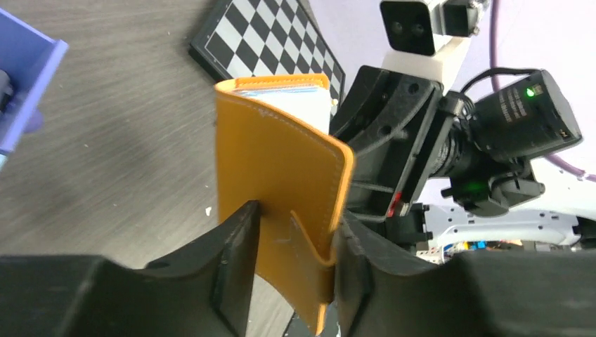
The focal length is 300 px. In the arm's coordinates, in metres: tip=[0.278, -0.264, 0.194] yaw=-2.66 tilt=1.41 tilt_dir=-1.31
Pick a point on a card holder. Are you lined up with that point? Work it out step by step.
Card holder: at (284, 164)
Spot straight below the gripper: (118, 247)
Gap right in the picture: about -0.029 m, after correcting for the viewing angle (in raw pixels, the point is right of the landing spot)
Gap up in the picture: about 0.006 m
Picture right, in the arm's axes = (cos(yaw), sin(yaw)) = (cos(-2.66), sin(-2.66)) = (-0.886, -0.463)
Picture up, in the arm's axes = (-sin(yaw), cos(yaw)) = (0.463, -0.886)
Move = gap right * picture right + gap up * picture up = -0.029 * (-0.886, -0.463) + 0.006 * (0.463, -0.886) = (0.028, 0.008) m
Goal = tip + move = (0.278, -0.264) + (0.028, 0.008) = (0.306, -0.256) m
Length of the move = sqrt(0.028^2 + 0.008^2) = 0.029 m
Lined up (within 0.02 m)? 0.029 >= 0.02, so no
